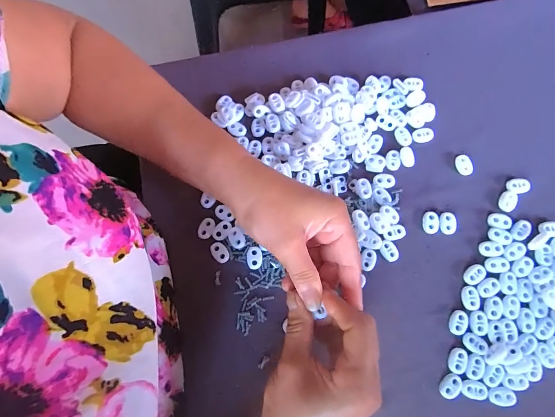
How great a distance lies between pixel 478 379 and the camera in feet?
0.946

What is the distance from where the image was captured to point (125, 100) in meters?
0.249

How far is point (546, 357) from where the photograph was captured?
11.50 inches

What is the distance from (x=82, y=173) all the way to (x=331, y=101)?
0.844ft

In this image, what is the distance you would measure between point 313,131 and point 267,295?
0.180 meters

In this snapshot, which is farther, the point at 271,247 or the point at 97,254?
the point at 271,247

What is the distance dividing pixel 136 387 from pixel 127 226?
0.096 metres

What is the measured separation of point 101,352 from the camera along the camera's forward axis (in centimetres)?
18.7

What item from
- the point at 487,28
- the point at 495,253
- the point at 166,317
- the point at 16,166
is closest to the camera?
the point at 16,166

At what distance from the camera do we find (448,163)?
34.8 centimetres

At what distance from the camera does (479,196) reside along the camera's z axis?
0.334m

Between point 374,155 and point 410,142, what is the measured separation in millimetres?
45

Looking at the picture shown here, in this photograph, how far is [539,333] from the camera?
0.972 ft

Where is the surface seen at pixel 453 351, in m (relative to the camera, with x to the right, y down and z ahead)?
(0.165, 0.134, 0.296)

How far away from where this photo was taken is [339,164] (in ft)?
1.126

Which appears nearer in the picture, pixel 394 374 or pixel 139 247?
pixel 139 247

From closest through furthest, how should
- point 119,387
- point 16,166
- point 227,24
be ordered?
point 16,166
point 119,387
point 227,24

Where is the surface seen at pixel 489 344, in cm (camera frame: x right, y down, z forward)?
(19.8, 12.7, 29.5)

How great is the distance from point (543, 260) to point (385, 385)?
0.198 metres

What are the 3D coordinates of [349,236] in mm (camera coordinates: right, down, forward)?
(53, 21, 236)

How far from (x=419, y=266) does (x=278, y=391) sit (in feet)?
0.614

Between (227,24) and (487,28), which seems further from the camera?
(227,24)

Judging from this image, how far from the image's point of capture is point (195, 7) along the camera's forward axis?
0.764m
